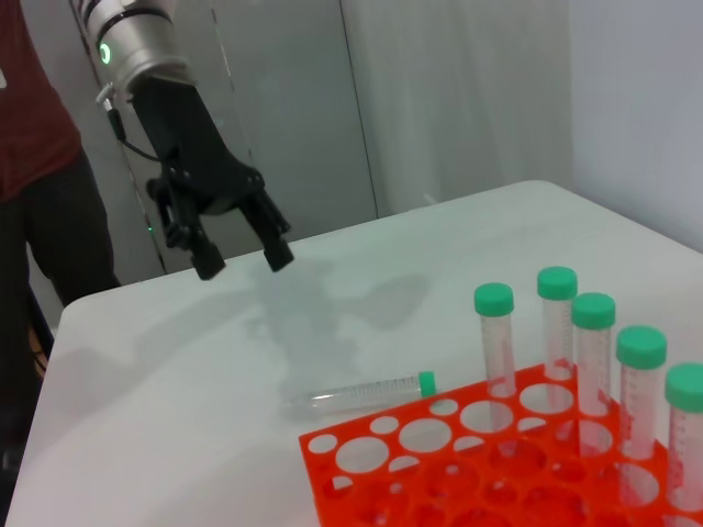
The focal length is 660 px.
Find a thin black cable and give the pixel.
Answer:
(115, 123)

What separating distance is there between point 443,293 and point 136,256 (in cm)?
114.7

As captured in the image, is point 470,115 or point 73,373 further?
point 470,115

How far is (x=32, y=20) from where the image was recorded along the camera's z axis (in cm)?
136.4

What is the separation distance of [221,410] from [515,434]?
245mm

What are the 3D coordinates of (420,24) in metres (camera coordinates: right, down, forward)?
(0.105, -0.410, 1.137)

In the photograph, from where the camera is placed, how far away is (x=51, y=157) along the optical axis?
44.89 inches

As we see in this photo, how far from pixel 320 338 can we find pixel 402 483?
245 millimetres

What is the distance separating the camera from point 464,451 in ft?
1.297

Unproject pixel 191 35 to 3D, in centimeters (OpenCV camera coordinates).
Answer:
(-34.4, -47.5, 138.3)

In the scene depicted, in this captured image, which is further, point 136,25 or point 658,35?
point 658,35

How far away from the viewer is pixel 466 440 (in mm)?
399

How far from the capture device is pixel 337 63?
1466 millimetres

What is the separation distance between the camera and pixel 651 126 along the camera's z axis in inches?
27.58

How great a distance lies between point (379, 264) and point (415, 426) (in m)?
0.293

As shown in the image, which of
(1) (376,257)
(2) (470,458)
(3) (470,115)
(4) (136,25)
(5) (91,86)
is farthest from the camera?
(5) (91,86)

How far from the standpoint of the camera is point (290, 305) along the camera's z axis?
0.673 m

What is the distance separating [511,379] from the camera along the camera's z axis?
406mm
